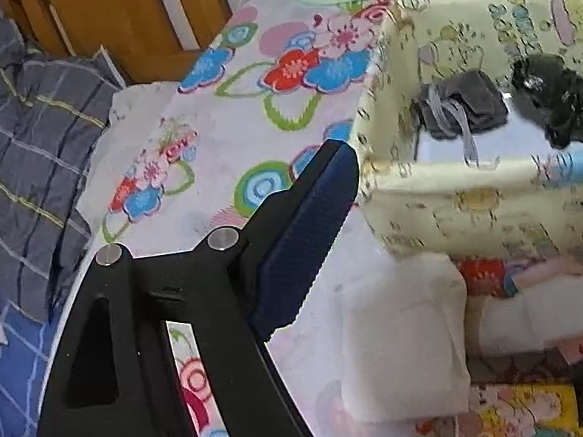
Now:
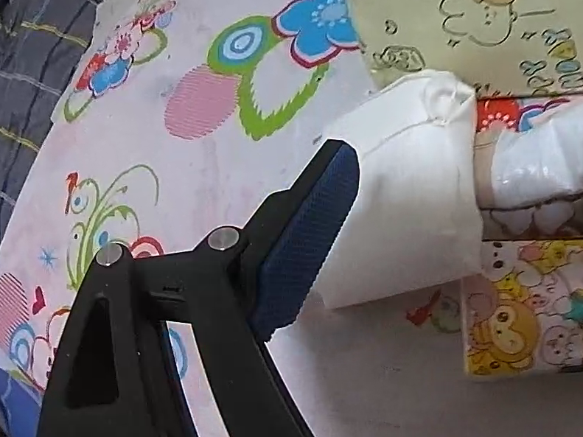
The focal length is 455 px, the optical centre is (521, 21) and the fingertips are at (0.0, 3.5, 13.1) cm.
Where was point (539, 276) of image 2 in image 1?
[513, 410]
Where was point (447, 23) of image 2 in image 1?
[439, 224]
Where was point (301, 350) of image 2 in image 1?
out of view
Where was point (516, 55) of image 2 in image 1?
[498, 239]
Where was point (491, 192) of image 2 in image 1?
[478, 345]
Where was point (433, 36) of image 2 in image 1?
[429, 231]
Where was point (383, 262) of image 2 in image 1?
[398, 400]
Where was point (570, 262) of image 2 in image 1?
[536, 401]
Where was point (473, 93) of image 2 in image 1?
[462, 277]
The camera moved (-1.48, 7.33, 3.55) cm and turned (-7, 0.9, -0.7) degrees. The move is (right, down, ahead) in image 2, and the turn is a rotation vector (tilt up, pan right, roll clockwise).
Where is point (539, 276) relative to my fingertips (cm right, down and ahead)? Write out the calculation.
Match in image 1: (513, 410)
Lens distortion: too large to triangulate
Depth ~ 13.7 cm
Right of the camera ~ 0.6 cm
Down from the camera ~ 8.7 cm
From the fingertips = (right, down, depth) - fingertips = (0.6, 8.7, 13.7) - (0.0, 3.5, 13.1) = (0.6, 5.2, 0.6) cm
Between the fingers? no
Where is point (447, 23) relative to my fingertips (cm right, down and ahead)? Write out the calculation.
Match in image 1: (439, 224)
Lens distortion: too large to triangulate
Depth ~ 18.4 cm
Right of the camera = (x - centre x) * depth / focal length = (447 - 521) * 18.4 / 455 = -3.0 cm
Down from the camera = (y - centre y) * depth / focal length = (23 - 21) * 18.4 / 455 = 0.1 cm
From the fingertips = (right, down, depth) - fingertips = (-3.0, 0.1, 18.4) - (0.0, 3.5, 13.1) = (-3.0, -3.4, 5.3) cm
Between the fingers? no
